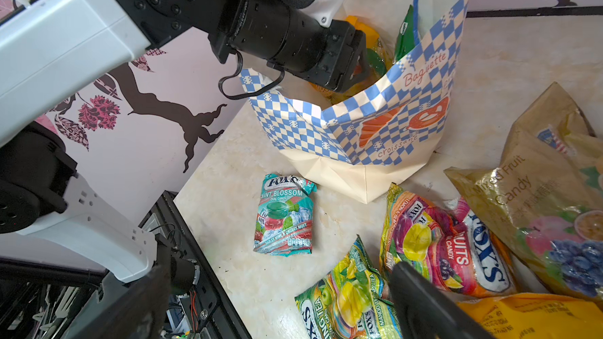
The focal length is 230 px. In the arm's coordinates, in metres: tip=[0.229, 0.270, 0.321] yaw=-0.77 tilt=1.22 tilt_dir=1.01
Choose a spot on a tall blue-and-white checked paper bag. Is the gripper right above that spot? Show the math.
Tall blue-and-white checked paper bag: at (355, 145)
Going straight down, the gripper lands at: (388, 321)
Offset right in the picture ~ 0.030 m (measured in the arm's xy plane; from this camera angle, the point appears left of the landing spot)
Offset up in the picture ~ 0.145 m
Picture right, in the arm's axes = (cos(yaw), sin(yaw)) = (cos(-0.77), sin(-0.77)) = (0.718, -0.696)
Picture up, in the arm's axes = (-sin(yaw), cos(yaw)) = (0.696, 0.718)
Move = offset right * picture right + offset up * picture up = 0.030 * (0.718, -0.696) + 0.145 * (0.696, 0.718) = (0.122, 0.083) m
Target = tip + move = (0.229, 0.270) + (0.122, 0.083) = (0.351, 0.353) m
Distance to move = sqrt(0.122**2 + 0.083**2) = 0.148 m
Lined up (within 0.02 m)? 0.148 >= 0.02, so no
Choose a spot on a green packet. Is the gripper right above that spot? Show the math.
Green packet: at (344, 306)
Going straight down, the gripper lands at: (388, 321)
Offset right in the picture ~ -0.049 m
Offset up in the picture ~ 0.017 m
Picture right, in the arm's axes = (cos(yaw), sin(yaw)) = (cos(-0.77), sin(-0.77)) = (0.718, -0.696)
Picture up, in the arm's axes = (-sin(yaw), cos(yaw)) = (0.696, 0.718)
Move = offset right * picture right + offset up * picture up = -0.049 * (0.718, -0.696) + 0.017 * (0.696, 0.718) = (-0.023, 0.046) m
Target = tip + move = (0.229, 0.270) + (-0.023, 0.046) = (0.206, 0.316) m
Distance to move = sqrt((-0.023)**2 + 0.046**2) = 0.051 m
Lined up (within 0.02 m)? 0.051 >= 0.02, so no
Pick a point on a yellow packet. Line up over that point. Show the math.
Yellow packet: at (548, 326)
Going straight down, the gripper lands at: (388, 321)
Offset right in the picture ~ 0.129 m
Offset up in the picture ~ -0.010 m
Picture right, in the arm's axes = (cos(yaw), sin(yaw)) = (cos(-0.77), sin(-0.77)) = (0.718, -0.696)
Picture up, in the arm's axes = (-sin(yaw), cos(yaw)) = (0.696, 0.718)
Move = offset right * picture right + offset up * picture up = 0.129 * (0.718, -0.696) + (-0.010) * (0.696, 0.718) = (0.086, -0.097) m
Target = tip + move = (0.229, 0.270) + (0.086, -0.097) = (0.315, 0.173) m
Distance to move = sqrt(0.086**2 + (-0.097)**2) = 0.130 m
Lined up to begin with (within 0.02 m)? 0.130 >= 0.02, so no
